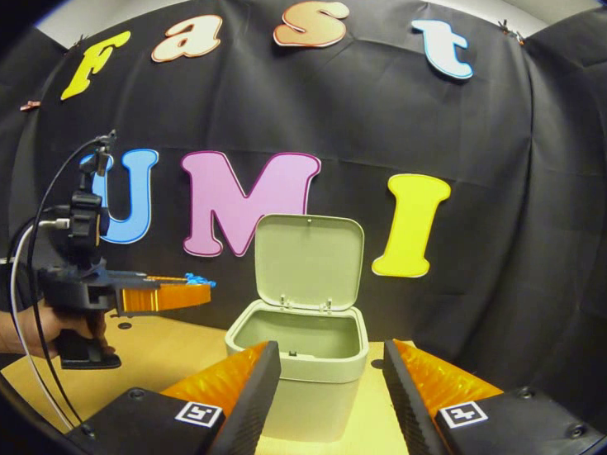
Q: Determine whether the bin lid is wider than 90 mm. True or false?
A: True.
